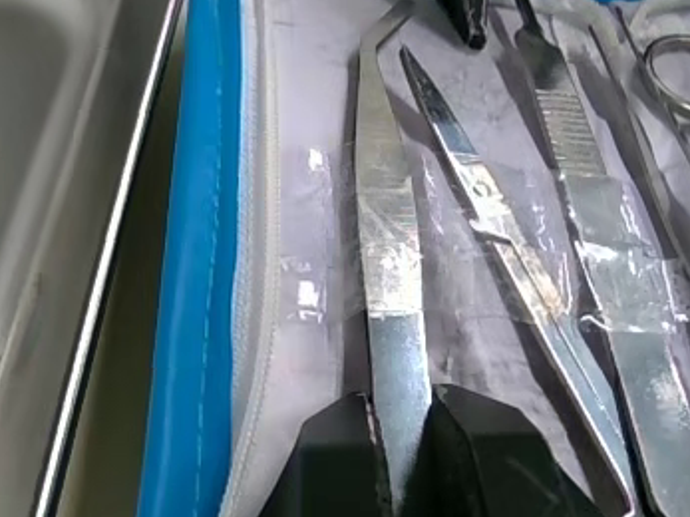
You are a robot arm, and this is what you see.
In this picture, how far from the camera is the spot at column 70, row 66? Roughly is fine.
roughly 17 centimetres
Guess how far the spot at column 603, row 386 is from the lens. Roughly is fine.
roughly 11 centimetres
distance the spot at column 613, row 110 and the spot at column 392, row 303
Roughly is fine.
roughly 7 centimetres
